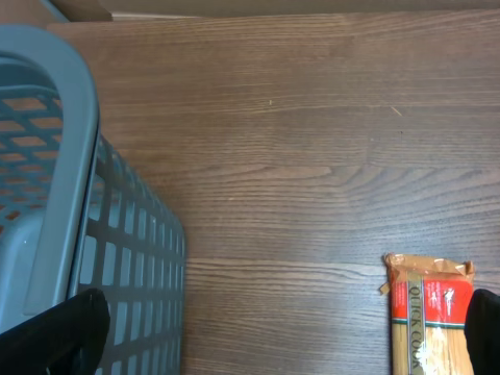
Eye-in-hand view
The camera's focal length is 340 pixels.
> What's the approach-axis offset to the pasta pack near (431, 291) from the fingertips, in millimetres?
199 millimetres ahead.
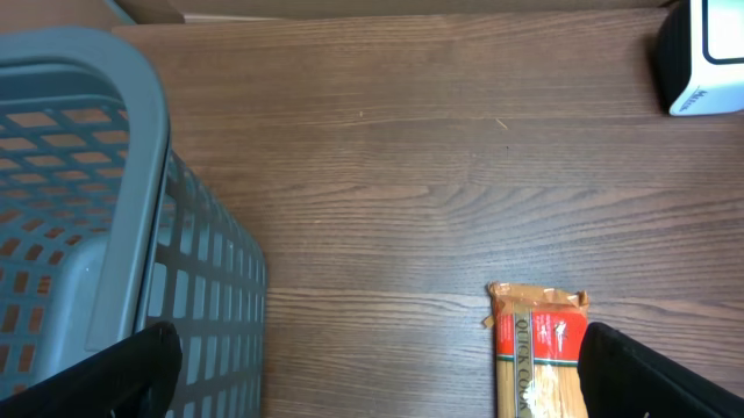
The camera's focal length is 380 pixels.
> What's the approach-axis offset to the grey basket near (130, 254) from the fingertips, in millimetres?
55 millimetres ahead.
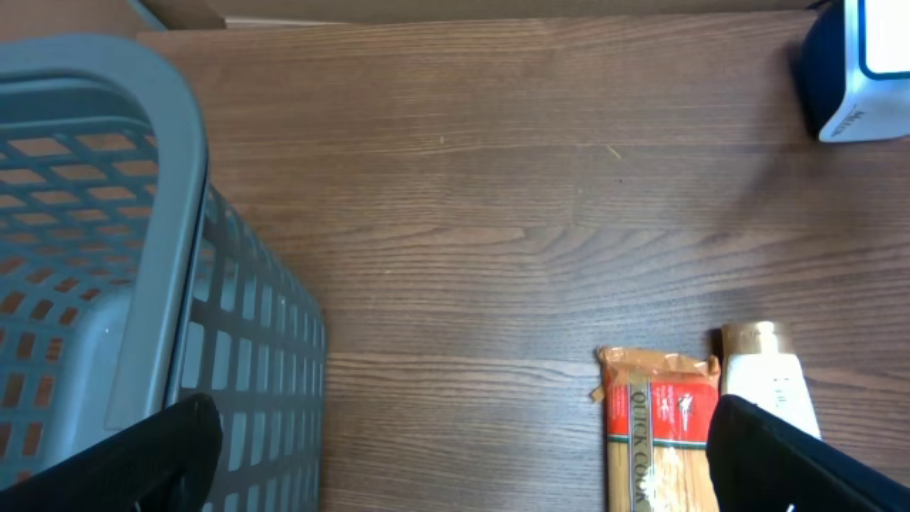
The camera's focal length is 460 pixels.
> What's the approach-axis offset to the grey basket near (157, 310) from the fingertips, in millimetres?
55 millimetres ahead.
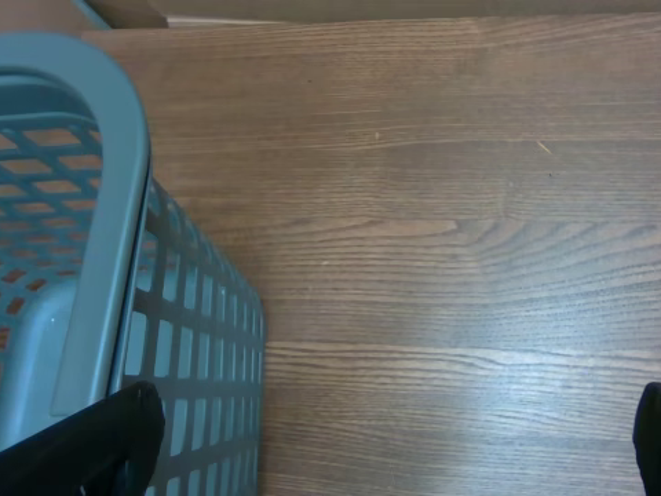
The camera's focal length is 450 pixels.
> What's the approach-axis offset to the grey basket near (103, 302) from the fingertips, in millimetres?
55 millimetres ahead.
